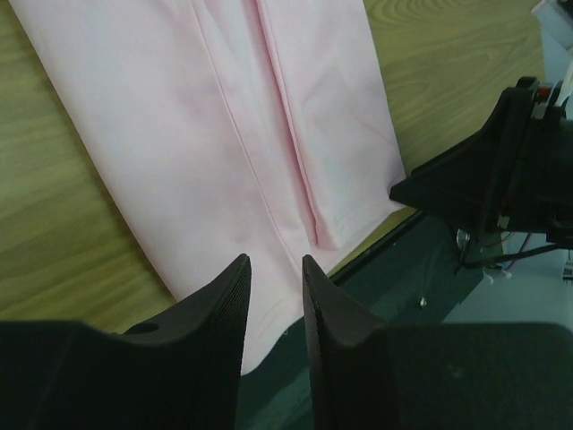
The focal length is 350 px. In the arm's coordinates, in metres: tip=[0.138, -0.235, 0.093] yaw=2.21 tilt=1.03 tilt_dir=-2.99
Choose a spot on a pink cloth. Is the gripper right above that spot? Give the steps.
Pink cloth: pixel (231, 120)
Where the gripper would land: (199, 249)
Offset right in the picture ≈ 0.020 m
Offset up in the picture ≈ 0.079 m
Picture right, in the arm's axes = (cos(yaw), sin(yaw)) = (cos(2.21), sin(2.21)) = (-0.597, 0.803)
Picture up, in the arm's axes = (-sin(yaw), cos(yaw)) = (-0.803, -0.597)
Move = offset right * picture right + offset up * picture up = 0.020 * (-0.597, 0.803) + 0.079 * (-0.803, -0.597) = (-0.075, -0.031) m
Goal = tip + move = (0.138, -0.235) + (-0.075, -0.031) = (0.063, -0.266) m
Distance to move = sqrt((-0.075)^2 + (-0.031)^2) = 0.081 m
Lined up (within 0.02 m)? 0.081 >= 0.02, so no
